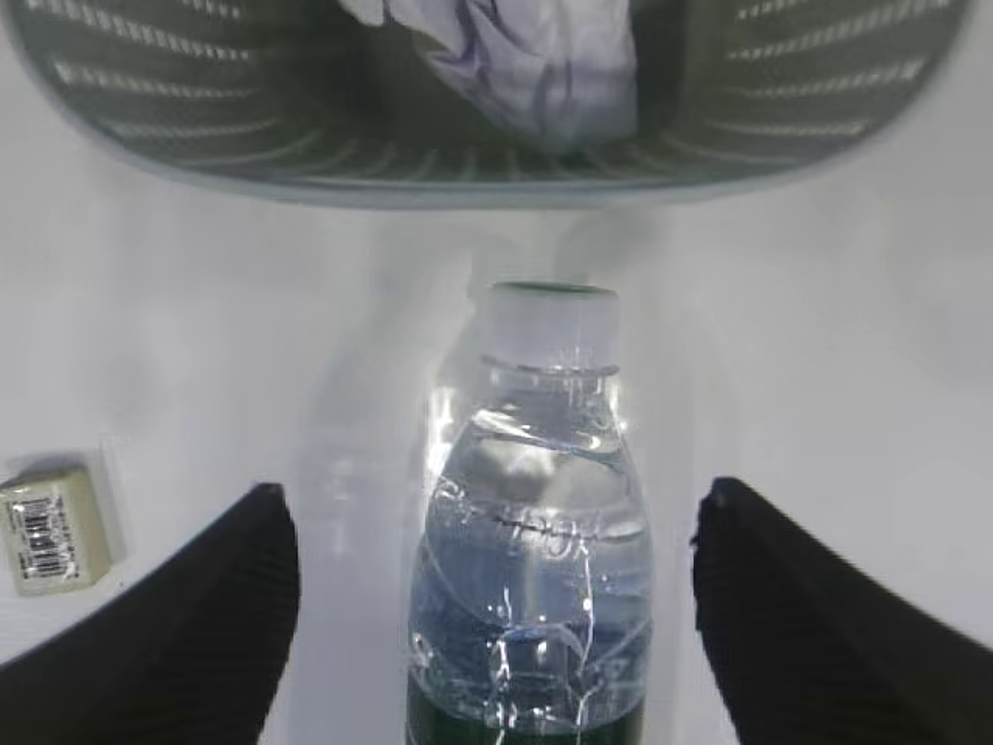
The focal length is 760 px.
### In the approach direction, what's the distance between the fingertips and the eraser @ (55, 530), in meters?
Around 0.071 m to go.

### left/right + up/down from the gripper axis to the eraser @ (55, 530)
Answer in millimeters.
Move the gripper 117 mm left and 58 mm down.

